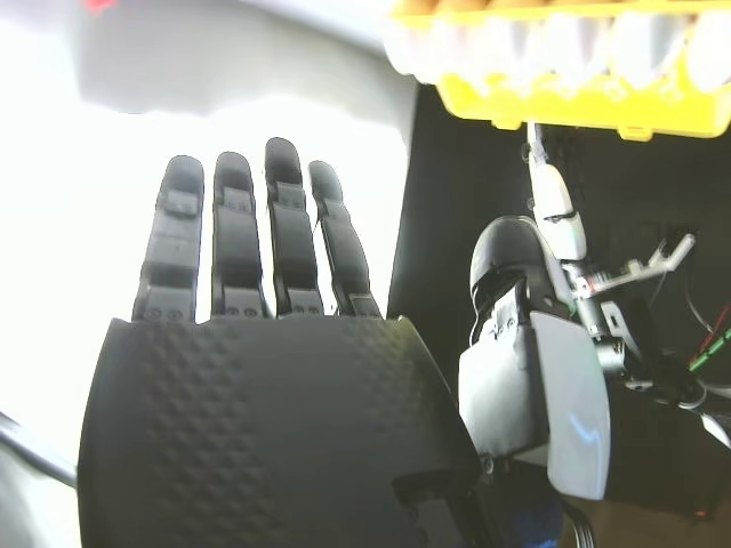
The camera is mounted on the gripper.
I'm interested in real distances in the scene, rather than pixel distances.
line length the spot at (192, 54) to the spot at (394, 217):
36cm
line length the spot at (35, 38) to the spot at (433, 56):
32cm
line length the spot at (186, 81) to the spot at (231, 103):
5cm
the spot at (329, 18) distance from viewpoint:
38cm
